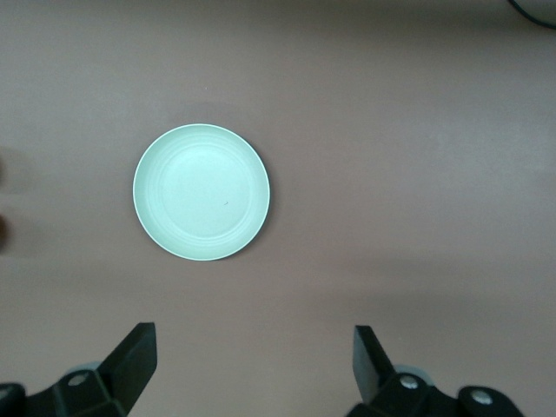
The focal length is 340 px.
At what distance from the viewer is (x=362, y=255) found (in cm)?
58.6

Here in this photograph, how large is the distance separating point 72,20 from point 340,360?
2.438 feet

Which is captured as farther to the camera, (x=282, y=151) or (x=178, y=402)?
(x=178, y=402)

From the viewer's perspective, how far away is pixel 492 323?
593mm

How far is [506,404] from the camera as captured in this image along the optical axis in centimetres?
9.3

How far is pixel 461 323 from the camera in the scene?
59.4 centimetres

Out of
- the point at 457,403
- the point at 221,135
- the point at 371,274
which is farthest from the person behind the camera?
the point at 371,274

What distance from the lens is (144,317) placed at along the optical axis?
0.60 meters

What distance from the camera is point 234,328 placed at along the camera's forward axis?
0.60 m

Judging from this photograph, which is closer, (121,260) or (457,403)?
(457,403)

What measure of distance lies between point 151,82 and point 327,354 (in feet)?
1.85

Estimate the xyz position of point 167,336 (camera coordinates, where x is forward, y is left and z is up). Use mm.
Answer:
(604, 204, -229)

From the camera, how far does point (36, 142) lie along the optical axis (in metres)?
0.57

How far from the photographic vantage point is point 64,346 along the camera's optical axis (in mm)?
608

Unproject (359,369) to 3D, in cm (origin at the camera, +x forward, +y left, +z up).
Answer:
(13.8, -3.3, -6.6)

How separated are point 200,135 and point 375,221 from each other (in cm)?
33.1

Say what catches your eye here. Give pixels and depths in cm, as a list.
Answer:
- mint green plate (201, 191): 57.4 cm

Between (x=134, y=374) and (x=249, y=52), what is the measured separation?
53.9 cm
